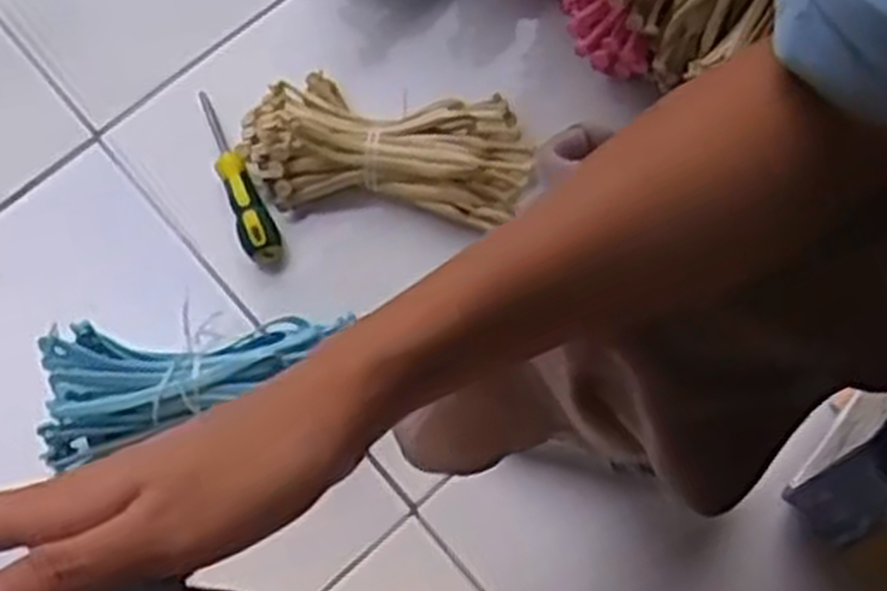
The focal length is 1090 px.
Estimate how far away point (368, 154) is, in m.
0.830
